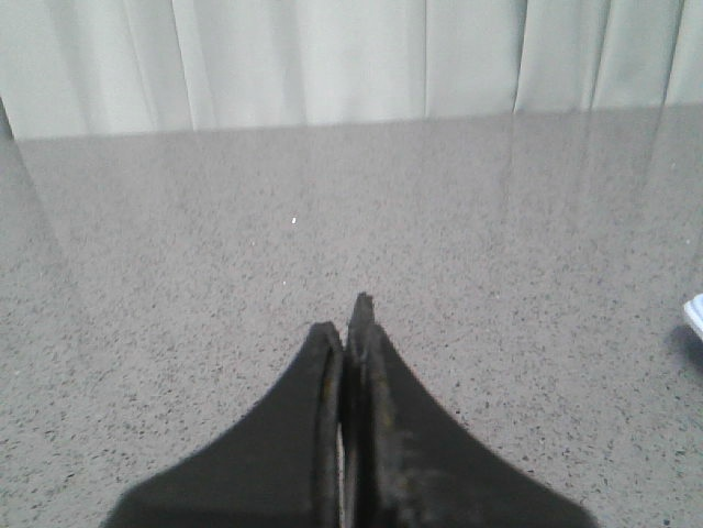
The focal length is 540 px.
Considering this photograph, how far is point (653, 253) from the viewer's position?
413mm

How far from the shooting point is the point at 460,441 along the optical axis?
0.074 metres

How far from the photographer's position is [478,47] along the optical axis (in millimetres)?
688

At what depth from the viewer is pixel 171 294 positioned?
16.03 inches

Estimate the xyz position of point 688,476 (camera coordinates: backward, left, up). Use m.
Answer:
(-0.247, -0.153, -0.108)

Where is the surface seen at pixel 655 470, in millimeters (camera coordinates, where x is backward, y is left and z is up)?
(-251, -140, -107)

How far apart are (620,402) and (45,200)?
0.567 meters

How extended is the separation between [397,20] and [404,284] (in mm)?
412

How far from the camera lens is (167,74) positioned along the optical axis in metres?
0.713

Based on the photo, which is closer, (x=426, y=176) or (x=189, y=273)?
(x=189, y=273)

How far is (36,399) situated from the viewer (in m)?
0.318

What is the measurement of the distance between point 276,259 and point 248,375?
0.445ft

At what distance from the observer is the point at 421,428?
78mm

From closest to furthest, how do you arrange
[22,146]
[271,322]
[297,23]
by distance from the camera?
[271,322]
[297,23]
[22,146]

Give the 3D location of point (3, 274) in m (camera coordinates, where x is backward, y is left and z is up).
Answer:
(-0.450, 0.289, -0.029)

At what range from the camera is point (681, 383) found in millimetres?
297

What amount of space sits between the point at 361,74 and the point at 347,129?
0.240 feet

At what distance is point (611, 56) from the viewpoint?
69.3 centimetres

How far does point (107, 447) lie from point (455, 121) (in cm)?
58.1

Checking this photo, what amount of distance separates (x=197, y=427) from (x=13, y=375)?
13.6 centimetres

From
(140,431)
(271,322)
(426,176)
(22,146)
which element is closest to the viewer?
(140,431)

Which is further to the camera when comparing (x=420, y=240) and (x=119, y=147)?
(x=119, y=147)
